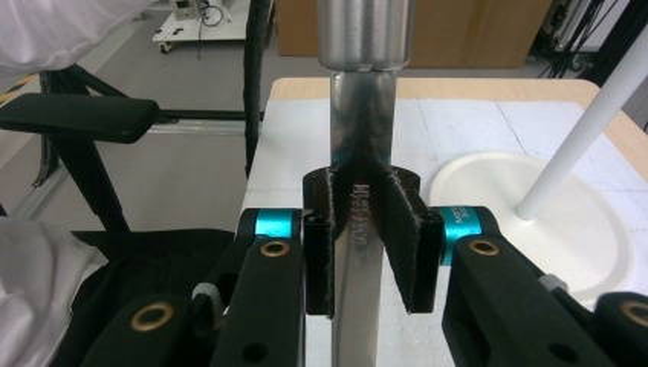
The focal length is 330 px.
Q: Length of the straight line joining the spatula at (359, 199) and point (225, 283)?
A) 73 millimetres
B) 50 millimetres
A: B)
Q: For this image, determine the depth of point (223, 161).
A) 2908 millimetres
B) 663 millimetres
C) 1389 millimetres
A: C)
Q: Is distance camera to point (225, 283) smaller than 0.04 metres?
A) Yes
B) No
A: B)
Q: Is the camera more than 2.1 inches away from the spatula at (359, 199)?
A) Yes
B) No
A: A)
